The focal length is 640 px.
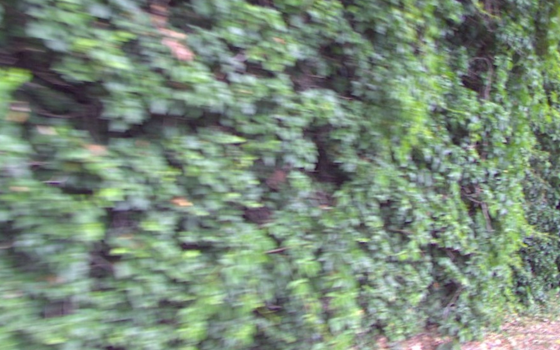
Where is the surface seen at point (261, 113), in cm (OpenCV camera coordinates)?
(-11, -32, 353)

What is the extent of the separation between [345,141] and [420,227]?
1.09 m

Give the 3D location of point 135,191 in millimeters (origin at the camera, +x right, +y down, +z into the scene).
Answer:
(-726, 80, 3126)

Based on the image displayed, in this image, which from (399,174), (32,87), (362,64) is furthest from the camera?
(399,174)

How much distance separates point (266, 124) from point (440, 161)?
225 cm

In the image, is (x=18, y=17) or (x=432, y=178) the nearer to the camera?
(x=18, y=17)

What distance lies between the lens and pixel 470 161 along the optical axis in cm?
579

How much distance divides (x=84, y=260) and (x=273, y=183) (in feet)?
4.34

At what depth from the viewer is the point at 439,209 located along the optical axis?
529cm

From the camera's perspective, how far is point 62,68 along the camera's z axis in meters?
2.58

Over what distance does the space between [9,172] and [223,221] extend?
46.8 inches

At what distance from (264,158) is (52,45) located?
1.41 meters

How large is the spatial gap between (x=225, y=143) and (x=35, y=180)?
1.11 metres

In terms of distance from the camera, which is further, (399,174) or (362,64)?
(399,174)

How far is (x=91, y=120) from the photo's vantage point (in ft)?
10.7

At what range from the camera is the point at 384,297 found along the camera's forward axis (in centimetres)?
503

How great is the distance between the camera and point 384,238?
15.3 feet

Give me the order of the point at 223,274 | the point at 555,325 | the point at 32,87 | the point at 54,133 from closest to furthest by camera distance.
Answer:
1. the point at 54,133
2. the point at 32,87
3. the point at 223,274
4. the point at 555,325

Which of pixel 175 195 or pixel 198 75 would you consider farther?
pixel 198 75

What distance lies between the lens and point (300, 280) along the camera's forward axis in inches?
161

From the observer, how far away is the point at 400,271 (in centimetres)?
515

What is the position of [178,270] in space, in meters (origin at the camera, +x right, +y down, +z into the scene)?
(-0.52, 0.46, 3.17)

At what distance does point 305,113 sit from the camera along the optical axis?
366 cm
